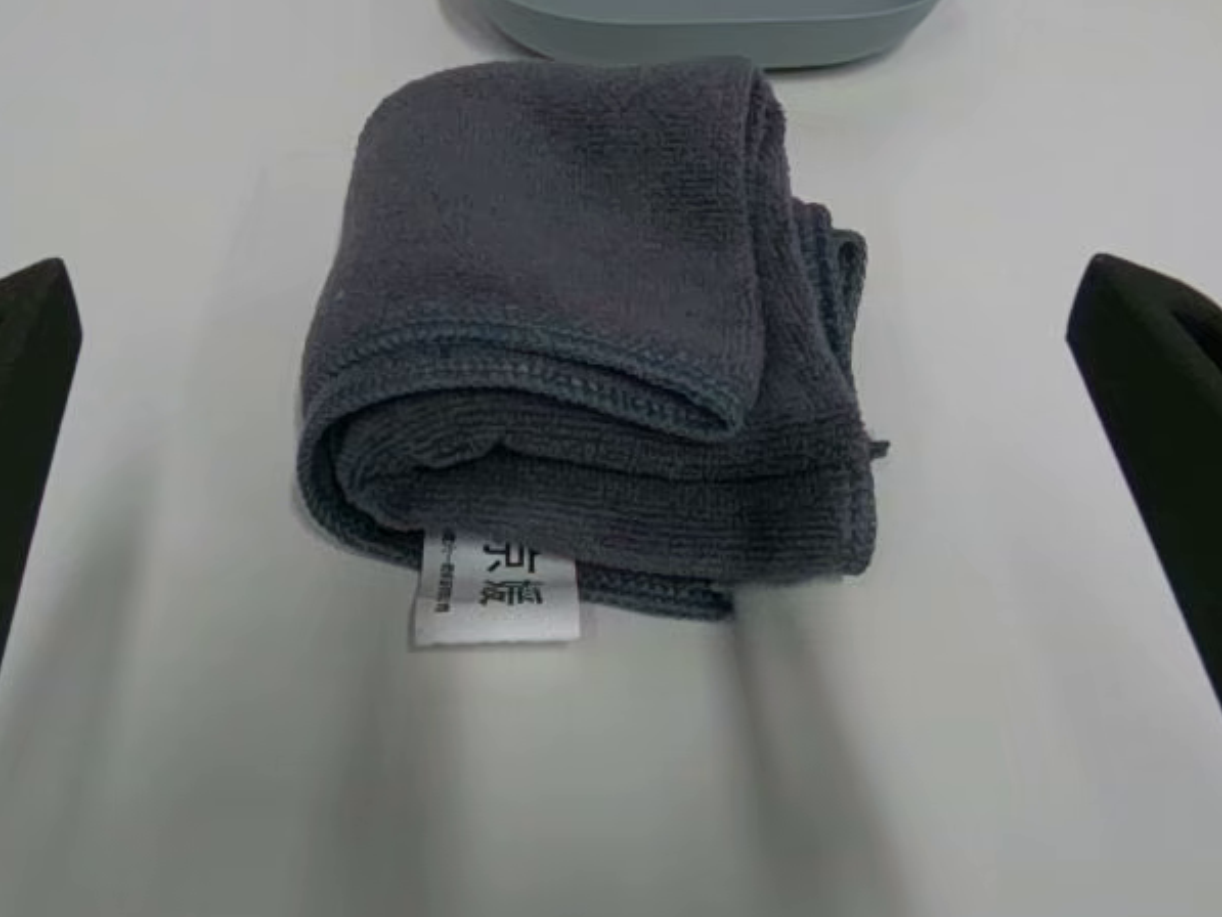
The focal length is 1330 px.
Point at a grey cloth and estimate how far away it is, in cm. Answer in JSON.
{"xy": [578, 369], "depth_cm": 19.2}
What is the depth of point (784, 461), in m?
0.202
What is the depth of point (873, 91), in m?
0.333
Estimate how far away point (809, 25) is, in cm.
31.9
